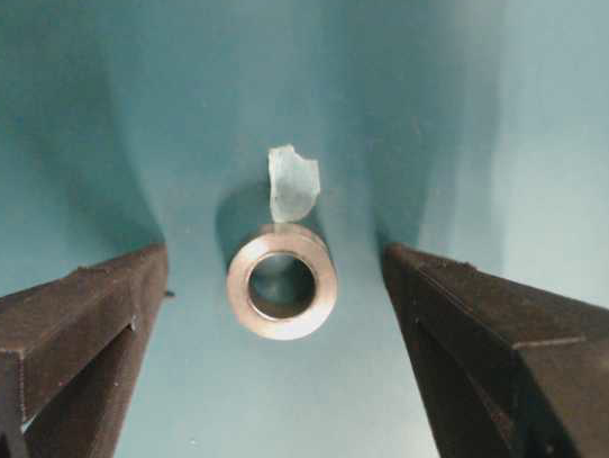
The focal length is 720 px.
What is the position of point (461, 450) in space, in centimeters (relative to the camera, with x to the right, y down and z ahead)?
(2.7, 3.9, 12.5)

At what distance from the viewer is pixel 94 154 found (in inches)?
5.68

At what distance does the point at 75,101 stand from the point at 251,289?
0.171 feet

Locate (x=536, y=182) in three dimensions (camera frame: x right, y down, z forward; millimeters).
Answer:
(48, -10, 148)

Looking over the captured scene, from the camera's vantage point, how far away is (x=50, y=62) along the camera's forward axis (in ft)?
0.458

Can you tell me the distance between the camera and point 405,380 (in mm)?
158

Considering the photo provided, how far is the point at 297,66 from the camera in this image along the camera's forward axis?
0.141 metres

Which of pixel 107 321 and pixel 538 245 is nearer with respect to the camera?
pixel 107 321

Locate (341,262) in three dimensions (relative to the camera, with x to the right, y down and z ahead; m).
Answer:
(0.008, 0.007, 0.151)

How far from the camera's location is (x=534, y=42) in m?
0.141

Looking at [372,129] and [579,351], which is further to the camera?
[372,129]

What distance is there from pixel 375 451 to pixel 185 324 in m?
0.052

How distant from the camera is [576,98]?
0.143m

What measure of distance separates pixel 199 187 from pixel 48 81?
0.119ft

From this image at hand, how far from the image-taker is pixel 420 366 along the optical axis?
144 mm

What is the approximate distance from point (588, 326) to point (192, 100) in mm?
86

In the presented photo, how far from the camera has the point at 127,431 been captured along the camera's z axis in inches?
6.29

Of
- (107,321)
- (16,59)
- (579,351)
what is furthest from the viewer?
(16,59)

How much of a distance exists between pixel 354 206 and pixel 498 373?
61 millimetres

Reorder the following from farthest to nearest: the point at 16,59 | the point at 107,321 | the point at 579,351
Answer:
the point at 16,59 > the point at 107,321 > the point at 579,351

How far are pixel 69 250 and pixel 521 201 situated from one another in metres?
0.095

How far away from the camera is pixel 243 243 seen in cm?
14.9

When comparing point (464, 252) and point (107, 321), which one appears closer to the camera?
point (107, 321)
